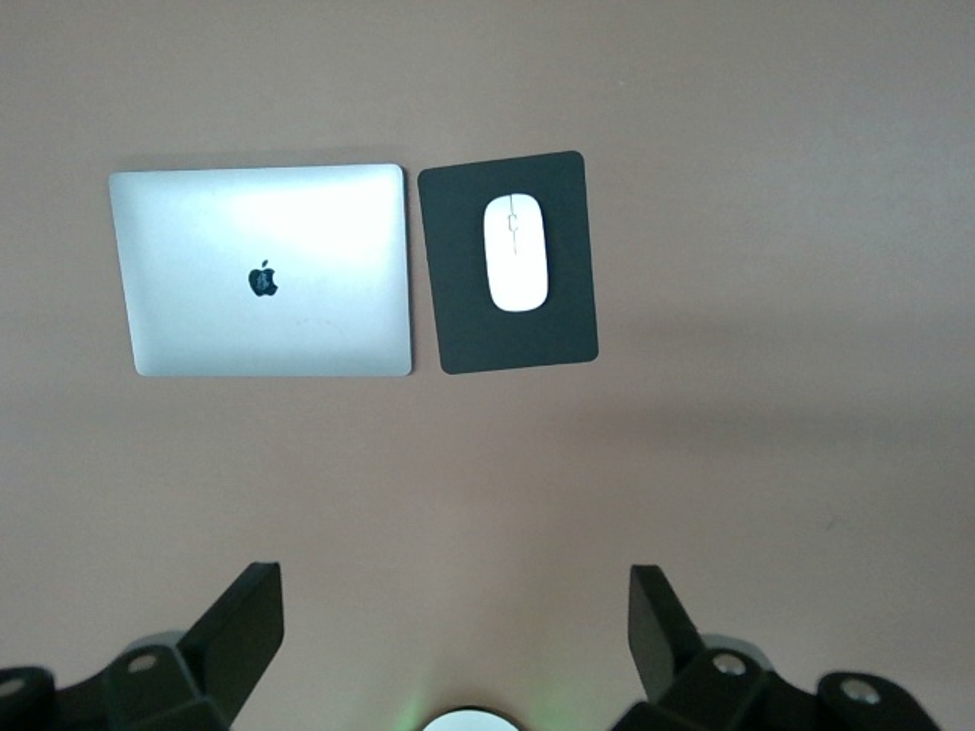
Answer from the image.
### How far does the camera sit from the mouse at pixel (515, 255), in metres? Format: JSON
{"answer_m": 0.579}

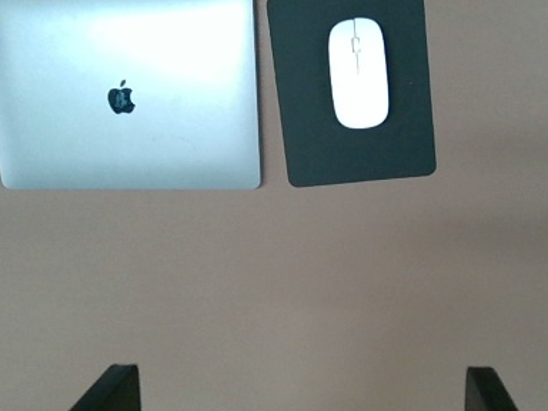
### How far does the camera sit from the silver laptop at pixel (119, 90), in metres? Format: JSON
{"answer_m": 0.602}

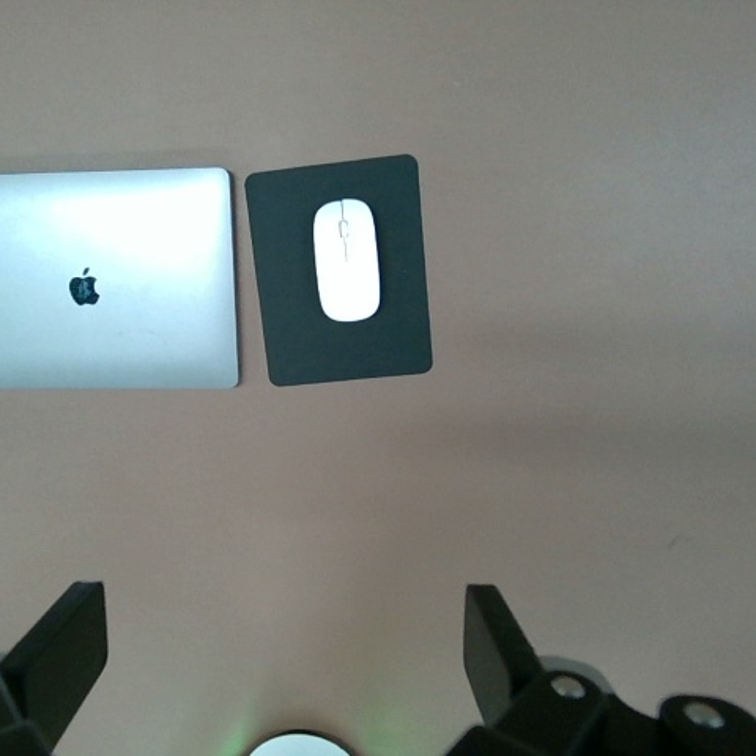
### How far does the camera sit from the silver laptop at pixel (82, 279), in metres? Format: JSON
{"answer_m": 0.601}

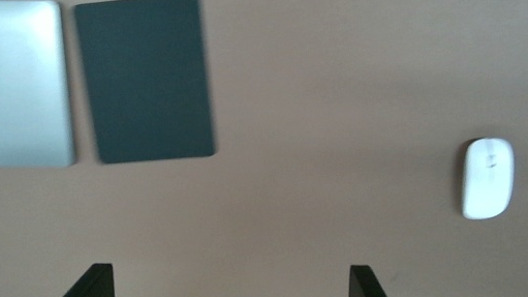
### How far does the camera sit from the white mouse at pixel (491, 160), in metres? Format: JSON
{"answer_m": 0.517}

